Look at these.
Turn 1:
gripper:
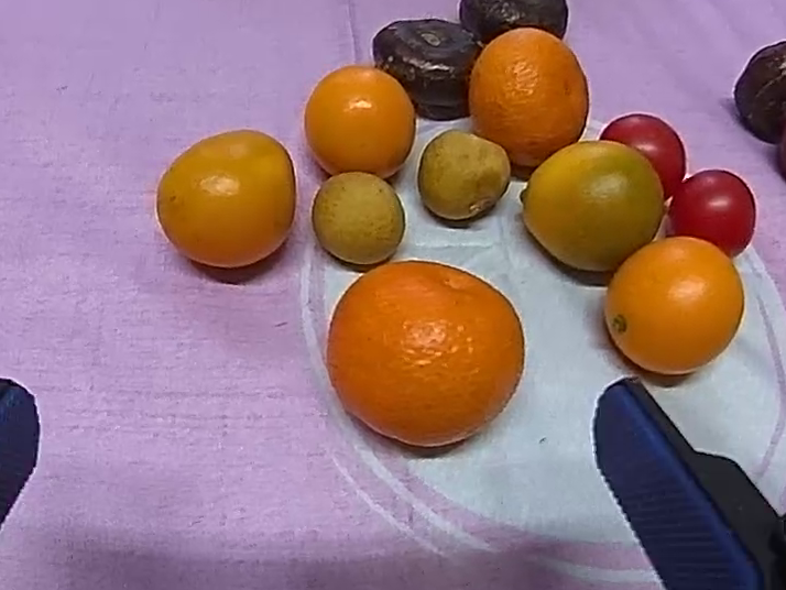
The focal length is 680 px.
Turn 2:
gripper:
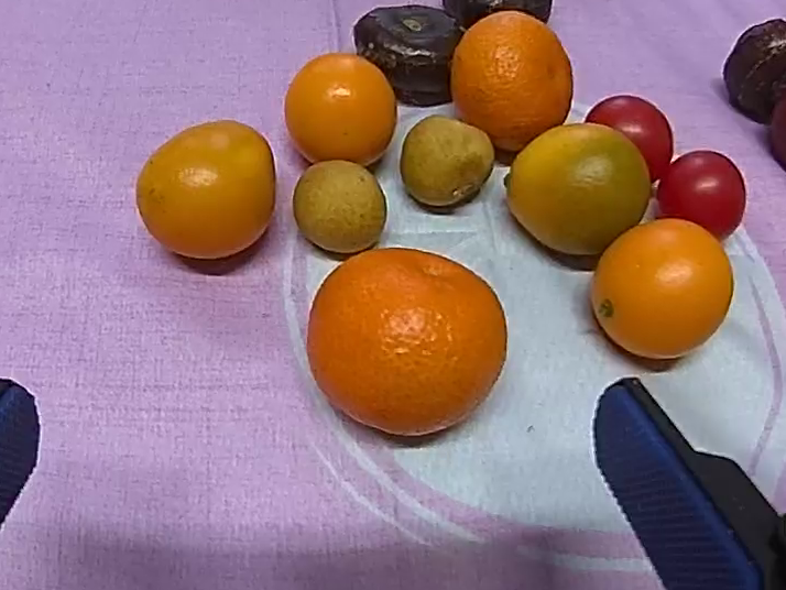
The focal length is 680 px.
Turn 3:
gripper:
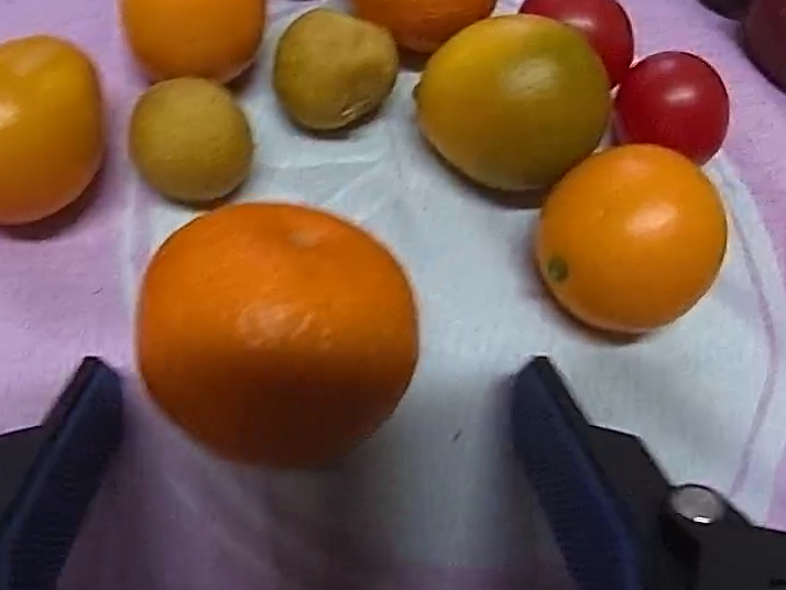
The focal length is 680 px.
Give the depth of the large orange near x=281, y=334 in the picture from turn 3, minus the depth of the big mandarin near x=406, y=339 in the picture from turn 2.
-0.045 meters
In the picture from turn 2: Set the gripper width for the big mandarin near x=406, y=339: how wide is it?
~0.045 meters
